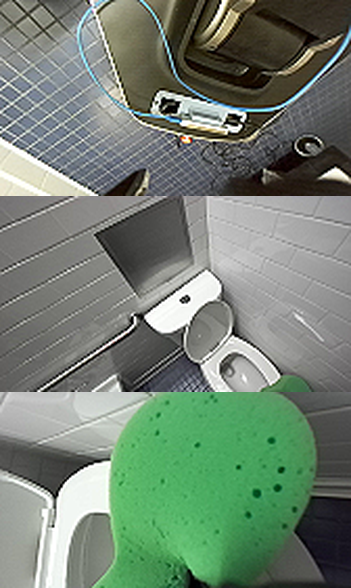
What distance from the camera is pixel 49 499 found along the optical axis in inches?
16.69

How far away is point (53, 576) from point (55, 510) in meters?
0.15

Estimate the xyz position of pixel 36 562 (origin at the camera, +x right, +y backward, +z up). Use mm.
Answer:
(-303, -409, -159)

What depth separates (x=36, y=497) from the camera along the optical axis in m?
0.41

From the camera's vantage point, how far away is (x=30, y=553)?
1.330 feet

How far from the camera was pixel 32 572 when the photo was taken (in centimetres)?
40.4

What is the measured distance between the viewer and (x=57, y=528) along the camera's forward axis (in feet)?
1.32

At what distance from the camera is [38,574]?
0.40 meters

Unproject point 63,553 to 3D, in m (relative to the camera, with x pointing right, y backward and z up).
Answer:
(-0.224, -0.381, -0.130)

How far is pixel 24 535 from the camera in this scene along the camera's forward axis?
0.40m

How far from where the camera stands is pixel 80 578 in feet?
1.30

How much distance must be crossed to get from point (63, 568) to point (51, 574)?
0.05 metres

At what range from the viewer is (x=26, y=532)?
40.5 cm

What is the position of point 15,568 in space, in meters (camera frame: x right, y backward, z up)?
(-0.335, -0.391, -0.166)
